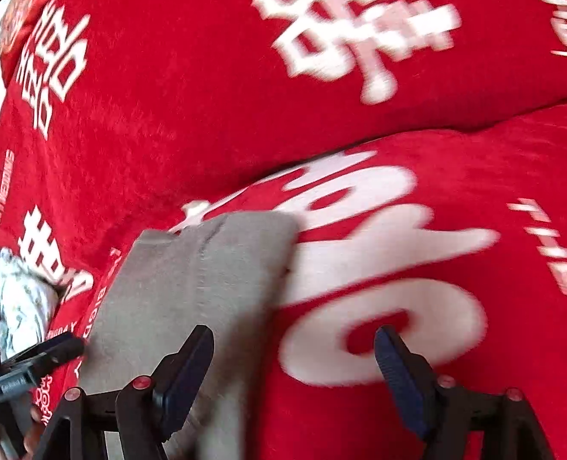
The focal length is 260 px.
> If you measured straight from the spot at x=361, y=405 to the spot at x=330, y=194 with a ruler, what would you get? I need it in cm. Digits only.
18.5
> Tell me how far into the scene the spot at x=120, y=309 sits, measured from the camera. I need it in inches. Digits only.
8.5
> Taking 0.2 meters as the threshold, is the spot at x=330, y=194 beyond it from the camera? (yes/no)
Yes
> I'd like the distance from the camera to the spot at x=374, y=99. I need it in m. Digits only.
0.227
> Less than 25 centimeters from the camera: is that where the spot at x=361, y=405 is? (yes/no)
Yes
